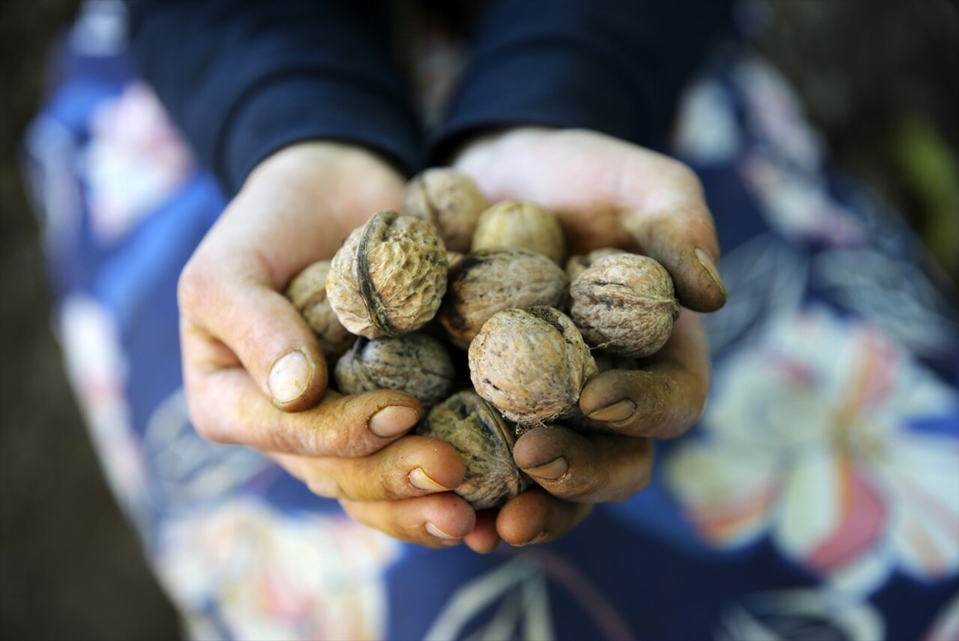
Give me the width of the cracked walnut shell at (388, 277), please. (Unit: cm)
Approx. 3.3 cm.
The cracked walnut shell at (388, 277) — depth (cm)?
Approx. 34.4 cm.
